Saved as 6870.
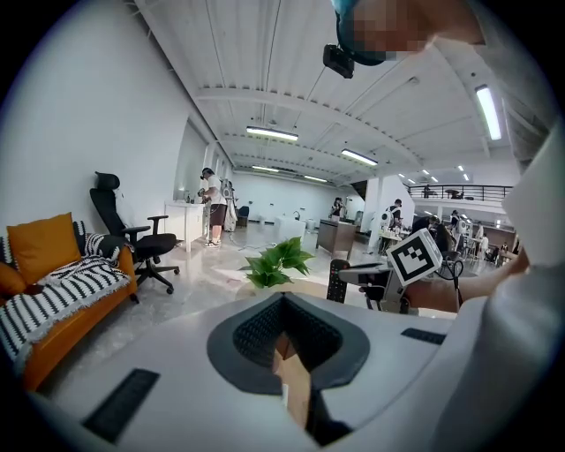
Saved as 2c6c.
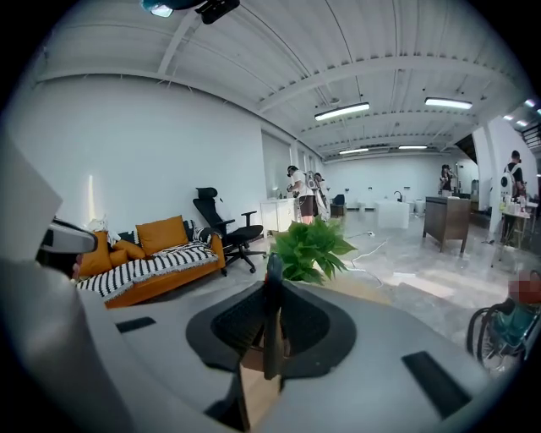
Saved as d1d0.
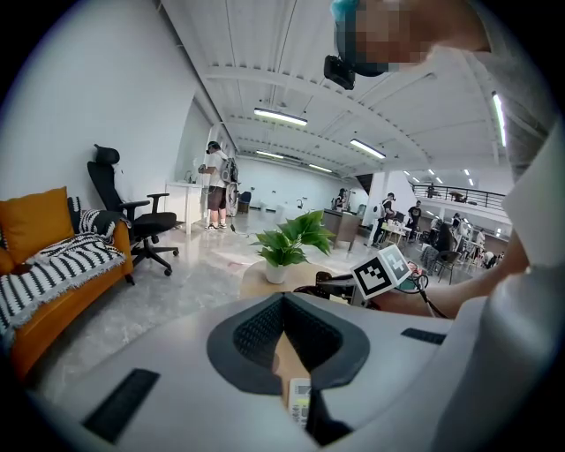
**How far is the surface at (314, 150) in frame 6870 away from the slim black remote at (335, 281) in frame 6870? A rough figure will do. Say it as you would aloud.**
Four hundred forty-one centimetres

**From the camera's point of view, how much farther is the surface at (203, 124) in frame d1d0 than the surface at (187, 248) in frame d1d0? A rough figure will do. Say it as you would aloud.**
One hundred two centimetres

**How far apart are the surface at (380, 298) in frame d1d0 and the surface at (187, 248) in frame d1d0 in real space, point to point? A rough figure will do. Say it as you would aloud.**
One hundred eighty-seven centimetres

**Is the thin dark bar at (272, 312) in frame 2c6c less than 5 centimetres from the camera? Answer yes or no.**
No

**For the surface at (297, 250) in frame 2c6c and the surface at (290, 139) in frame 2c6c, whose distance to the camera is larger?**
The surface at (290, 139) in frame 2c6c

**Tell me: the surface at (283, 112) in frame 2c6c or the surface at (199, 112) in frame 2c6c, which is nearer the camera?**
The surface at (199, 112) in frame 2c6c

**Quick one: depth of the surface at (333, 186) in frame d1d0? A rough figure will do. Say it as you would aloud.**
Five hundred thirteen centimetres

